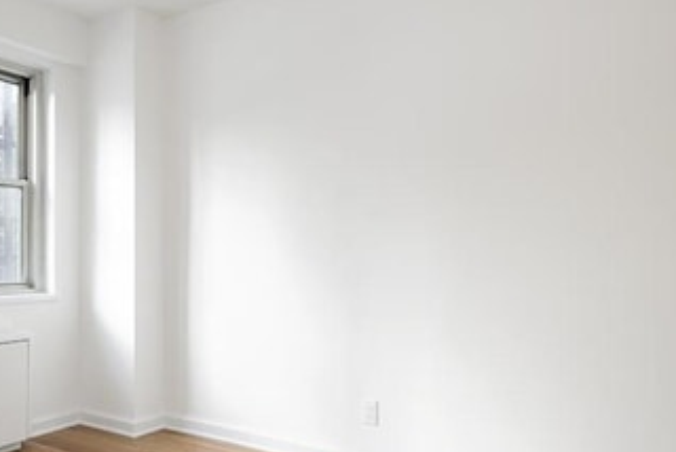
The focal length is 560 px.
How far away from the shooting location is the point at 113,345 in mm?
3461

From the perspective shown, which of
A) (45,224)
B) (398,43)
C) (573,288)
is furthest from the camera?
(45,224)

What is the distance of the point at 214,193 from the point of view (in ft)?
11.4

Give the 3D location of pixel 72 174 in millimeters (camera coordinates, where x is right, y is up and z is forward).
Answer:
(-1819, 348, 3664)

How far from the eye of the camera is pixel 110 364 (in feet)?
11.4

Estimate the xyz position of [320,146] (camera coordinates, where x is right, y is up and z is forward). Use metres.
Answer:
(-0.12, 0.42, 3.15)

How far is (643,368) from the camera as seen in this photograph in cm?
236

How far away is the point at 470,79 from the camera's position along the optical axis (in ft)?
9.12

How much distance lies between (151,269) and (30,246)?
0.83 metres

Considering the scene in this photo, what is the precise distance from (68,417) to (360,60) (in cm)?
291

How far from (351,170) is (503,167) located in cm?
77

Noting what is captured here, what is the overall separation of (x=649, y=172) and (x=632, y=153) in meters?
0.10

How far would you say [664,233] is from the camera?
237 cm

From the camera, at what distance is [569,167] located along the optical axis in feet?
8.36

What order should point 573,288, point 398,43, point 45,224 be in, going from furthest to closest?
1. point 45,224
2. point 398,43
3. point 573,288

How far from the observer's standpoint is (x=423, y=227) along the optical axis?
284 cm

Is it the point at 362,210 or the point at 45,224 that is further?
the point at 45,224

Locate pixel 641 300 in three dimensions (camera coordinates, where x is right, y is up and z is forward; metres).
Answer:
(1.19, -0.31, 2.38)

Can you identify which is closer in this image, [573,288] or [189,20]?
[573,288]

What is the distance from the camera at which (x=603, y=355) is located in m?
2.43

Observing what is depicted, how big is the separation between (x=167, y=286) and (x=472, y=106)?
2171mm

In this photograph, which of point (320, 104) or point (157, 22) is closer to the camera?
point (320, 104)

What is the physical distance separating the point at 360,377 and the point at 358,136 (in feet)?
4.19
